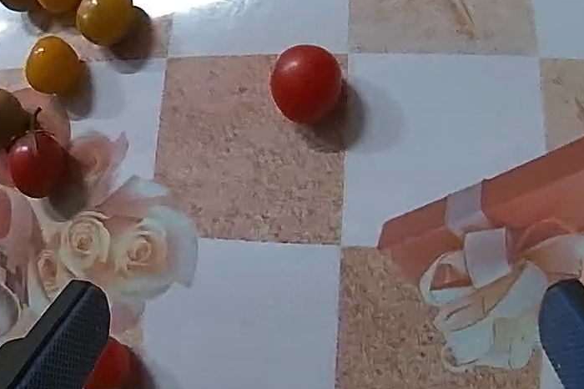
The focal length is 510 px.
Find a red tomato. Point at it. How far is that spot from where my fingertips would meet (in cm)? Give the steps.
Where the fingertips would meet: pixel (326, 280), depth ≈ 12.9 cm
Red tomato: pixel (304, 79), depth ≈ 15.1 cm
Forward = object depth - fingertip depth = 15.1 - 12.9 = 2.2 cm
Right of the fingertips ≈ -0.6 cm
Down from the fingertips ≈ -5.4 cm
Straight-line distance = sqrt(forward^2 + right^2 + down^2) = sqrt(2.2^2 + (-0.6)^2 + (-5.4)^2) = 5.9 cm
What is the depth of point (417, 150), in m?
0.161
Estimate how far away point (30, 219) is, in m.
0.172
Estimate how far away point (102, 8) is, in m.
0.167
